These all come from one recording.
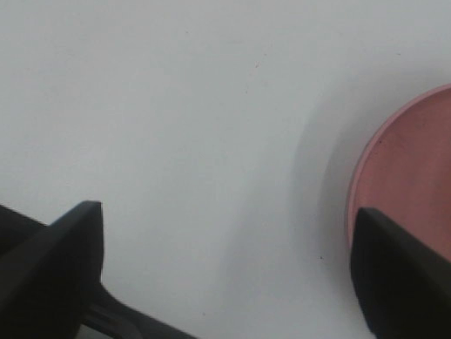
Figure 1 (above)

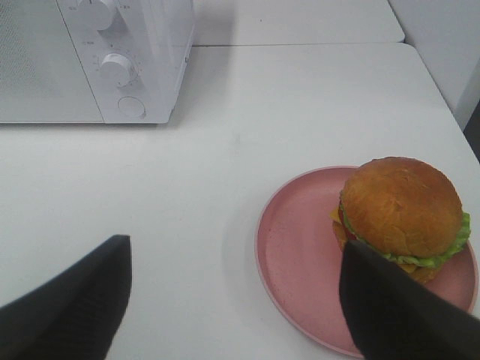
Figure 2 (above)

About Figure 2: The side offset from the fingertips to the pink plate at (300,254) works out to 0.067 m to the right.
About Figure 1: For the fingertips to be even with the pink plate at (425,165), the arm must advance 0.176 m.
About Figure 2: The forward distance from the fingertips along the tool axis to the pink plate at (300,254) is 0.228 m.
